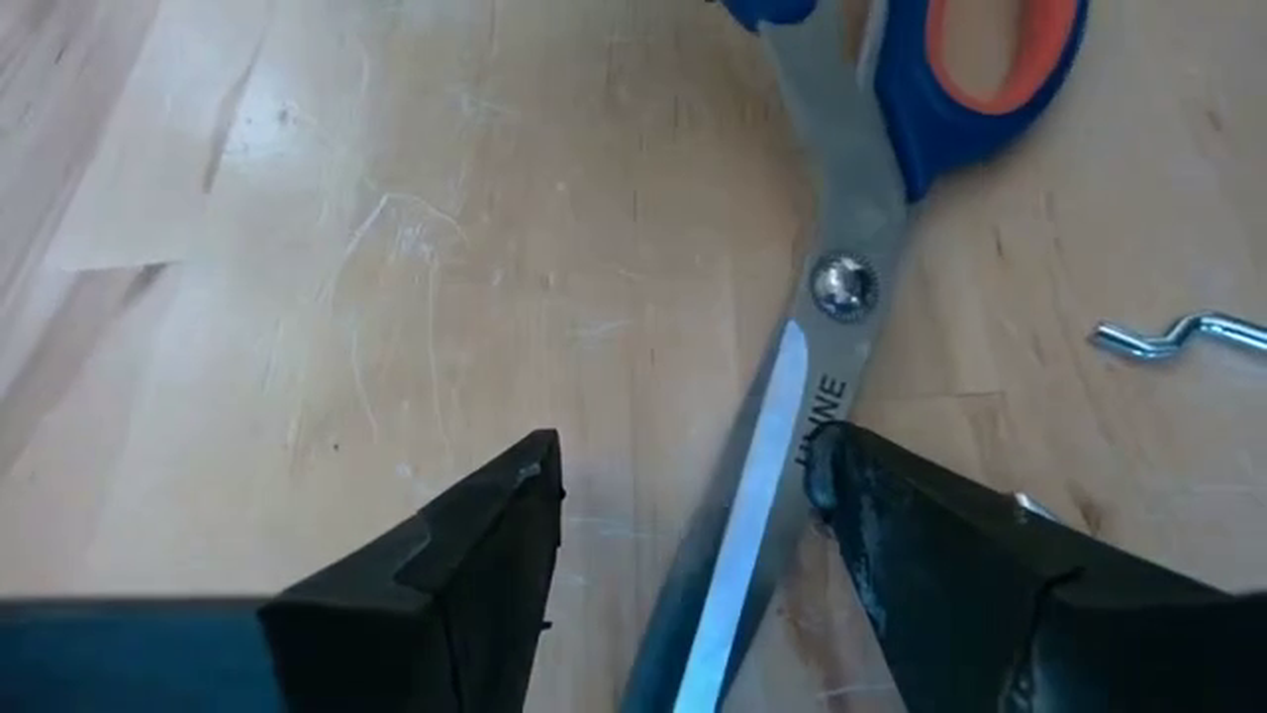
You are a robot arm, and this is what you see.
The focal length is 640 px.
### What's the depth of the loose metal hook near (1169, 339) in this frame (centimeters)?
~9.6 centimeters

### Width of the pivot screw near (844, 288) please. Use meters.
~0.011 meters

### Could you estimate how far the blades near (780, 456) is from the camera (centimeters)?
~9.9 centimeters

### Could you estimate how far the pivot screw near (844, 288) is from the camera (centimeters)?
~10.1 centimeters

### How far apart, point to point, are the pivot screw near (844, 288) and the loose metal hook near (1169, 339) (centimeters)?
~4.9 centimeters

